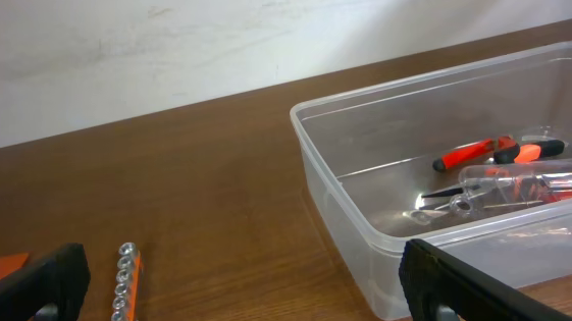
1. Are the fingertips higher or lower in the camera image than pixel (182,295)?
higher
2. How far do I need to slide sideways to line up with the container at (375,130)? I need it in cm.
13.6 cm right
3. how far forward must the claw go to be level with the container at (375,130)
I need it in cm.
about 24.8 cm
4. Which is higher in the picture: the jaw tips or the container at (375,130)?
the container at (375,130)
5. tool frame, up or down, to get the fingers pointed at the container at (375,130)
down
